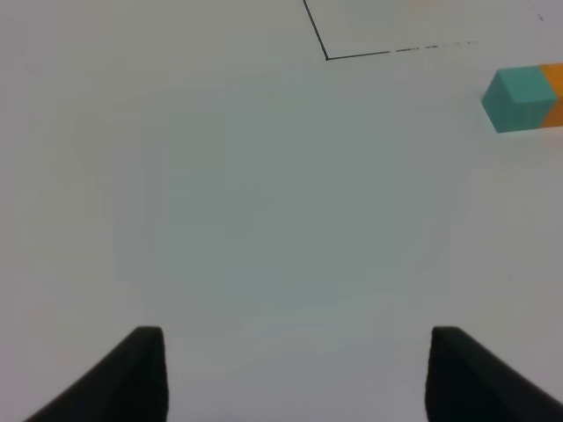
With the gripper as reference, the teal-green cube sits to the right.
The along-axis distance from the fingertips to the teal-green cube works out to 0.360 metres.
